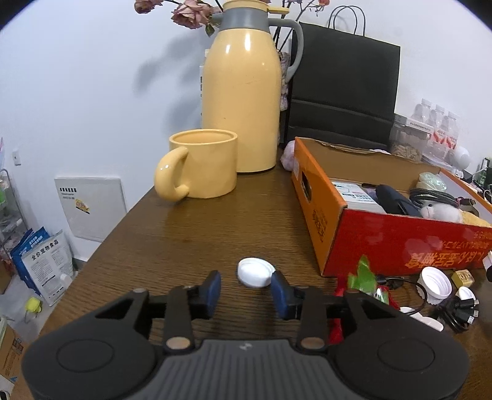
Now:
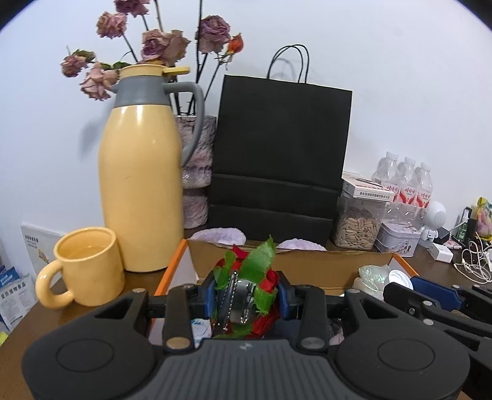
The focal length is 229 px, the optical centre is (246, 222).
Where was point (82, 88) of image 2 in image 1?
[178, 15]
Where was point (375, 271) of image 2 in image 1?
[432, 176]
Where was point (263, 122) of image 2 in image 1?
[333, 61]
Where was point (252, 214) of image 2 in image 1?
[324, 135]
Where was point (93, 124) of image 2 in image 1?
[153, 62]
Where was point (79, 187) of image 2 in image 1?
[133, 125]
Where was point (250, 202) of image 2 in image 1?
[323, 125]
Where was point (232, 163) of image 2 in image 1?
[308, 92]
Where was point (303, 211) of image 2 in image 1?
[365, 136]
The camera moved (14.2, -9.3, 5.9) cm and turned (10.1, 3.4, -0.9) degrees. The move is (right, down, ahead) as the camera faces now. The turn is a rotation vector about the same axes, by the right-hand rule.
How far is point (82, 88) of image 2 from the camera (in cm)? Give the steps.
Match in image 1: (178, 15)
Lens distortion: too large to triangulate
Depth ≈ 26.4 cm
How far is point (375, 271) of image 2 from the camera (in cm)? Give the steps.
Match in image 1: (432, 176)
Lens distortion: too large to triangulate
Depth ≈ 28.7 cm
